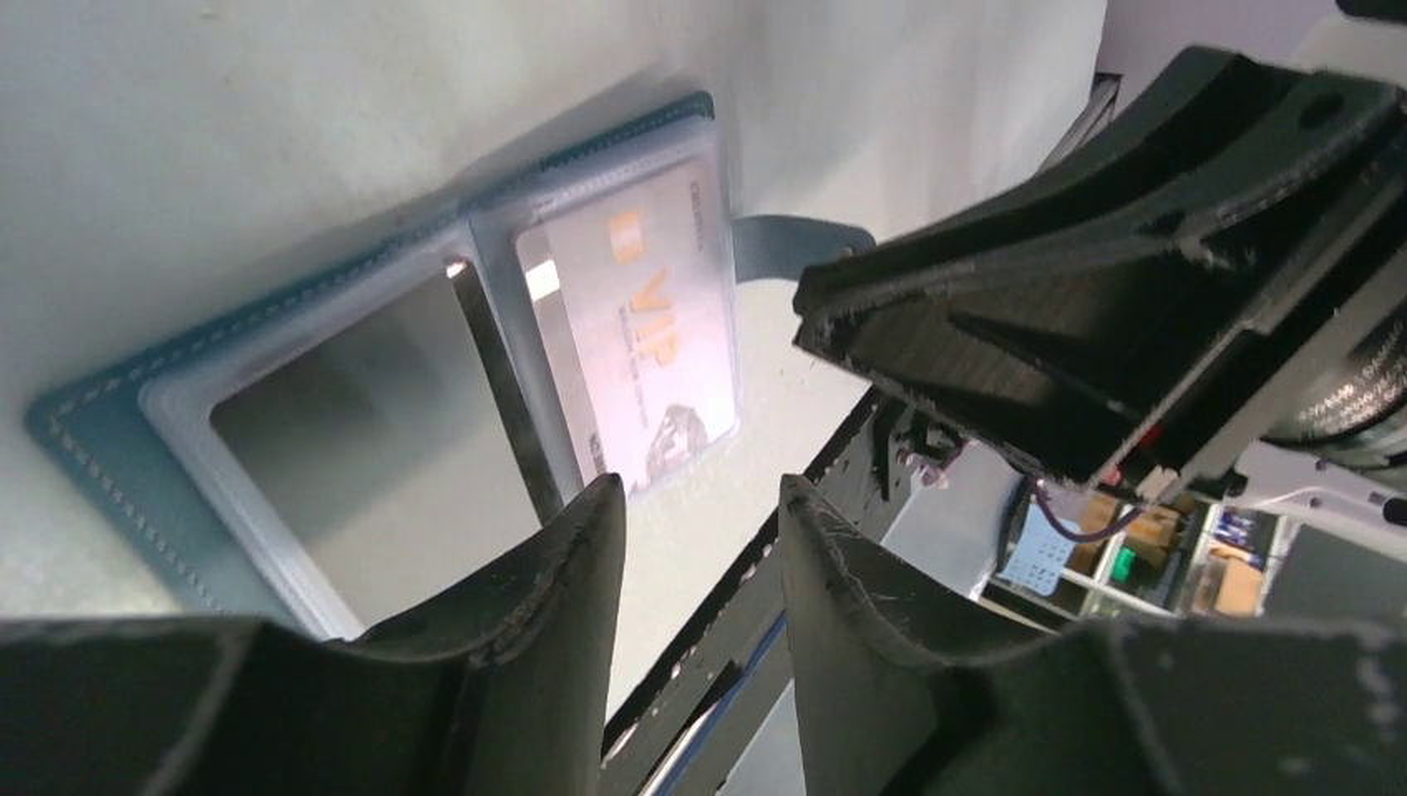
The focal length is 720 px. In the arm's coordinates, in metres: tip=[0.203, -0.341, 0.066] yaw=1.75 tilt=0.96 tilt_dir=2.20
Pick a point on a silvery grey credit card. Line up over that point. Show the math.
Silvery grey credit card: pixel (628, 266)
Spot straight below the gripper: (560, 421)
Gap right in the picture ~ 0.021 m
Gap up in the picture ~ 0.034 m
Picture right, in the arm's axes = (cos(yaw), sin(yaw)) = (cos(1.75), sin(1.75)) = (-0.178, 0.984)
Picture up, in the arm's axes = (-sin(yaw), cos(yaw)) = (-0.984, -0.178)
Move = gap right * picture right + gap up * picture up = 0.021 * (-0.178, 0.984) + 0.034 * (-0.984, -0.178) = (-0.037, 0.015) m
Goal = tip + move = (0.203, -0.341) + (-0.037, 0.015) = (0.166, -0.326) m
Length of the move = sqrt((-0.037)**2 + 0.015**2) = 0.040 m
Already lined up (within 0.02 m)? 0.040 >= 0.02, so no
